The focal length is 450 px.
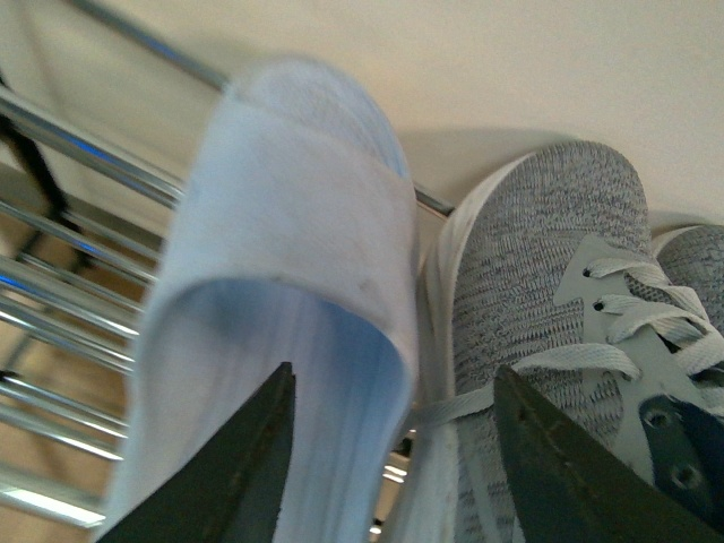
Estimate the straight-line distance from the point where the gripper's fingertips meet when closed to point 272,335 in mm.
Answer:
59

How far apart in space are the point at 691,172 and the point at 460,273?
12.6 centimetres

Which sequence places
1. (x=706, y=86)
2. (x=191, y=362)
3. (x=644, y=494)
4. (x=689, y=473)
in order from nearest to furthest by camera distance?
(x=644, y=494), (x=689, y=473), (x=191, y=362), (x=706, y=86)

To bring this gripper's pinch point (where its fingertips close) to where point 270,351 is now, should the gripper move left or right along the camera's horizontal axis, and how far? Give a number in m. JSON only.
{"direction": "left", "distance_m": 0.037}

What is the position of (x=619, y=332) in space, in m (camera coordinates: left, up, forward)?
(-0.076, -0.016, 0.132)

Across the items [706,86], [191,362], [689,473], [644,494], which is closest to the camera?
[644,494]

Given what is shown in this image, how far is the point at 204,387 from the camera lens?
0.428 ft

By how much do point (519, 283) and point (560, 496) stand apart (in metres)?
0.099

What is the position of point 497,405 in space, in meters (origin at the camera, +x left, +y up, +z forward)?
(-0.031, -0.029, 0.102)

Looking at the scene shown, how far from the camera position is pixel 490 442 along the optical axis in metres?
0.134

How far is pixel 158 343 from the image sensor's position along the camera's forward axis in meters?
0.123

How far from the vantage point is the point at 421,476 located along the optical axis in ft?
0.478

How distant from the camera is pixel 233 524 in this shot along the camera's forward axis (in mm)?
63

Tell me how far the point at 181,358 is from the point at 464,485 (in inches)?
3.57

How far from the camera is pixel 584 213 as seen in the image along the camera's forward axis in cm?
18.1

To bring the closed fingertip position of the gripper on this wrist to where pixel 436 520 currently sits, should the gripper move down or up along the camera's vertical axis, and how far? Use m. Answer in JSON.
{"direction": "down", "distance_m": 0.051}

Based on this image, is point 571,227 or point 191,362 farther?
point 571,227

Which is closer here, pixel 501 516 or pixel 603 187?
pixel 501 516

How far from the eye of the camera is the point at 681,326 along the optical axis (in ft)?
0.440

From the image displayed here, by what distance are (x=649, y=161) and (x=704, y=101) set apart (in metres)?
0.036

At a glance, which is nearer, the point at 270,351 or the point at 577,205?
the point at 270,351

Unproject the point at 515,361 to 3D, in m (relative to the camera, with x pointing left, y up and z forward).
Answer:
(-0.049, -0.027, 0.144)

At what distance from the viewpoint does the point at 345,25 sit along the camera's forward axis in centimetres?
19.4

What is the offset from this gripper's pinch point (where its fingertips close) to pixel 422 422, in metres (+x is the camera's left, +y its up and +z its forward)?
(-0.013, -0.028, 0.055)

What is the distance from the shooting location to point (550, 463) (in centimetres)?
7.6

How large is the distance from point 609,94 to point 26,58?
0.341 meters

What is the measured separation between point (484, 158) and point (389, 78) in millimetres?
66
